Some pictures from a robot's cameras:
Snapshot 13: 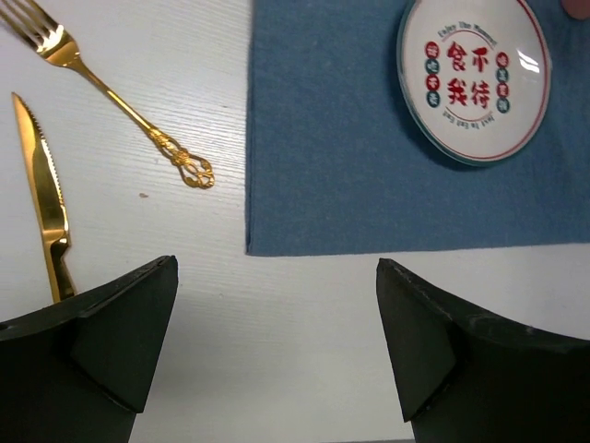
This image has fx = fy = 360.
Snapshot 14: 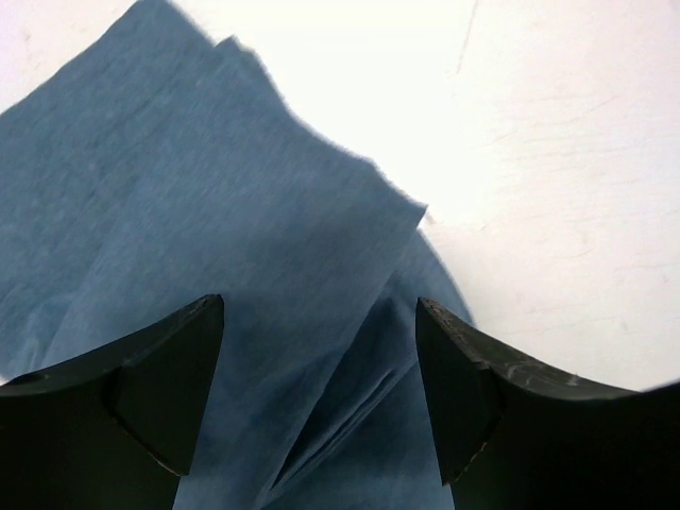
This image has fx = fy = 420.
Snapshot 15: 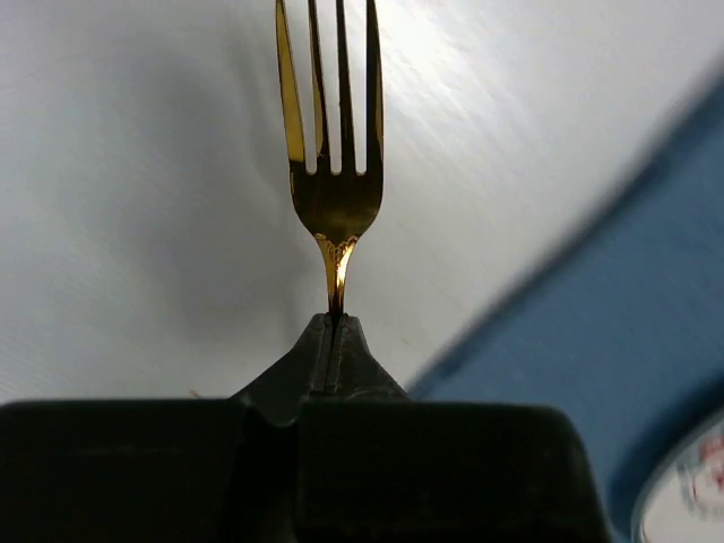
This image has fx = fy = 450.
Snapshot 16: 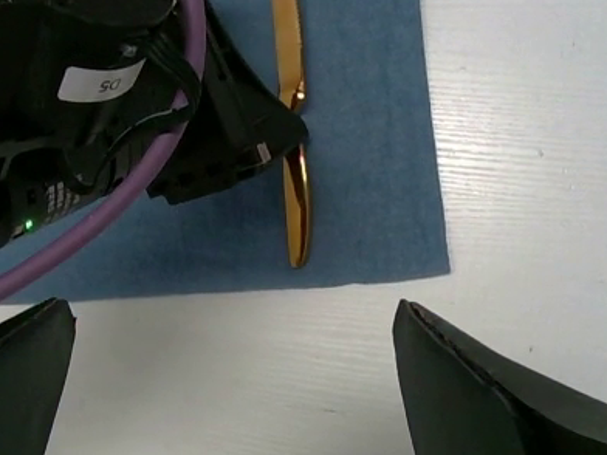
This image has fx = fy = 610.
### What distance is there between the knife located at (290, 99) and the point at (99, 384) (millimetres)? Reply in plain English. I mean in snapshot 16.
231 millimeters

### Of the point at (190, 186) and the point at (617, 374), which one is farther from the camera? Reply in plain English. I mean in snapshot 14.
The more distant is the point at (617, 374).

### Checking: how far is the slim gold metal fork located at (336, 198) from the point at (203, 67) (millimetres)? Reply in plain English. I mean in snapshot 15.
Around 60 millimeters, point to point.

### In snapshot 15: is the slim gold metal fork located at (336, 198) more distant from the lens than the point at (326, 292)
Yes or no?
No.

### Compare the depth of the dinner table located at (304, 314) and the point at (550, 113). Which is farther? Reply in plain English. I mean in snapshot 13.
It would be the point at (550, 113).

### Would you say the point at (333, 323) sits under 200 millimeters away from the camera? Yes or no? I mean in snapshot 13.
No.

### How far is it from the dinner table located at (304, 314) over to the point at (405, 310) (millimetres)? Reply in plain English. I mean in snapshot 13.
roughly 235 millimeters

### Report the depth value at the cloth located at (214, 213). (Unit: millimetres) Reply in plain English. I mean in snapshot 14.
Around 167 millimeters.

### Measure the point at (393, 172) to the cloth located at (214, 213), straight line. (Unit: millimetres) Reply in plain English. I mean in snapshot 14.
They're about 93 millimeters apart.

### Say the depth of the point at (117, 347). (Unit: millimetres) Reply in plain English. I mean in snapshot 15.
About 185 millimeters from the camera.

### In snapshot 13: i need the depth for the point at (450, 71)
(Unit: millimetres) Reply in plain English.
That's 378 millimeters.

